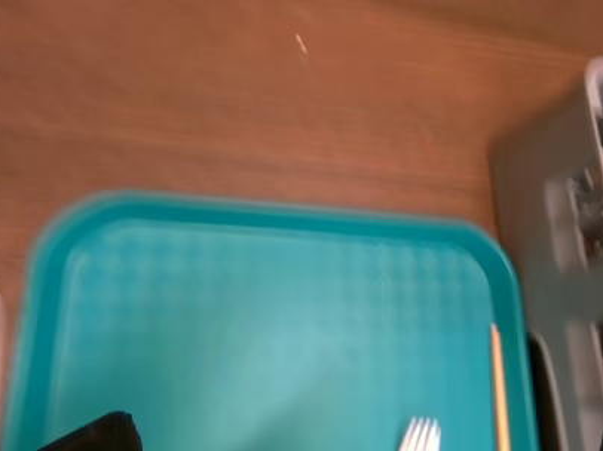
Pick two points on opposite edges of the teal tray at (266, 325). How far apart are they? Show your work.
Real span ≈ 30.1 cm
Opposite edges: (15, 363), (526, 363)
Span in the image = 526 − 15 = 511 px
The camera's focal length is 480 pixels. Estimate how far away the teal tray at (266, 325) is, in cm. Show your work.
Depth = focal length × real span ÷ span in the image = 480 × 30.1 ÷ 511 = 28.3 cm
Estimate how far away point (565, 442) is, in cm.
30.3
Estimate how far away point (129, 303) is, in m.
0.274
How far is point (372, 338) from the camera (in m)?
0.317
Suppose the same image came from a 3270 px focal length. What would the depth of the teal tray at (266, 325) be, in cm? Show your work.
Depth = focal length × real span ÷ span in the image = 3270 × 30.1 ÷ 511 = 192.6 cm
